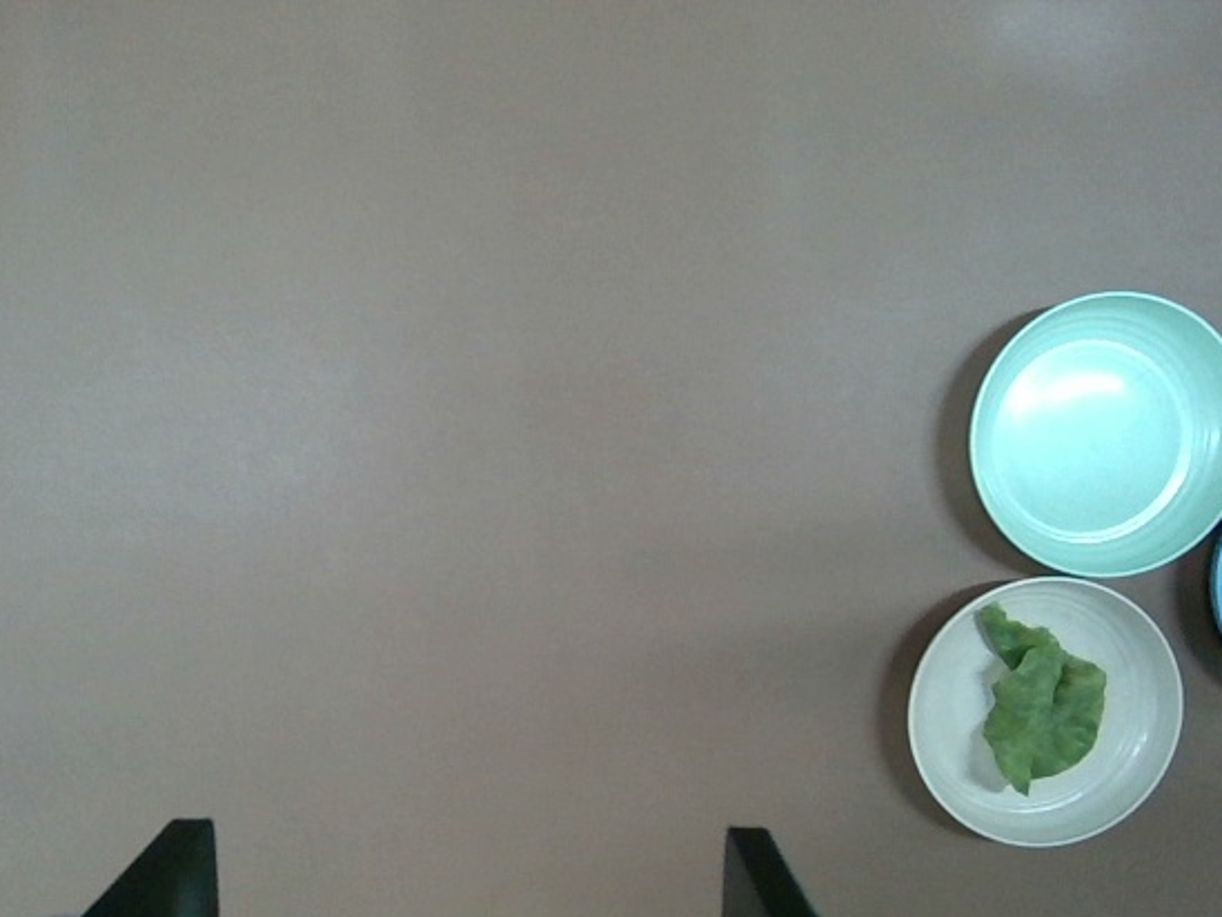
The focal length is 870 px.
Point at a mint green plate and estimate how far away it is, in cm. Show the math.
Pixel: (1100, 444)
Edge pixels: (1100, 294), (1100, 575)
Size in the image = 575 - 294 = 281 px
Real size ≈ 19.8 cm
Depth = focal length · real size / size in the image = 870 · 19.8 / 281 = 61.3 cm
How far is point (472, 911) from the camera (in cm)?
64.8
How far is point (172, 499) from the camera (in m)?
0.620
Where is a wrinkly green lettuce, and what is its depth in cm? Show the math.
Pixel: (1045, 717)
Edge pixels: (997, 699), (1103, 695)
Size in the image = √((1103 - 997)² + (699 - 695)²) = 106 px
Real size ≈ 7.4 cm
Depth = focal length · real size / size in the image = 870 · 7.4 / 106 = 60.7 cm
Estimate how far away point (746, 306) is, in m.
0.611
